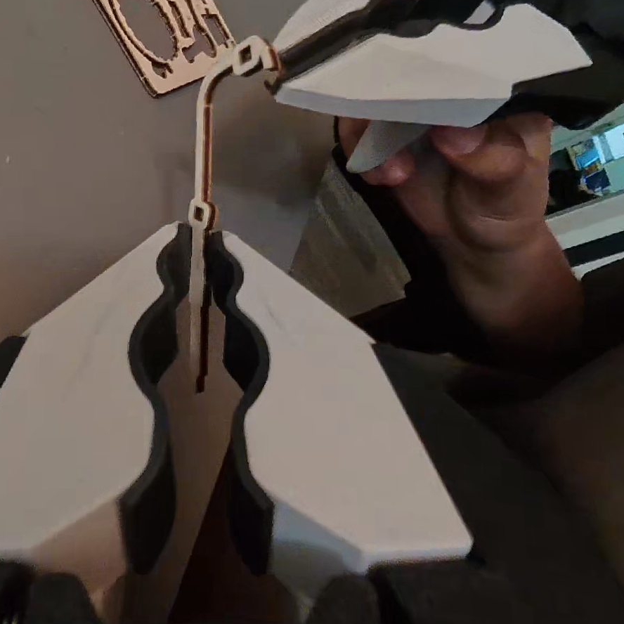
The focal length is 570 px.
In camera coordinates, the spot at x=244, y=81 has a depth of 11in.
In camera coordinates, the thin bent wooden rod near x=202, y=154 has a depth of 5in.
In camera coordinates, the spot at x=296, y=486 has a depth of 3in.
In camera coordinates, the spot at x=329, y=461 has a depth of 3in.
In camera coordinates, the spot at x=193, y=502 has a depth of 6in.
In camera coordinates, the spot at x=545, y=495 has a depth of 3in.
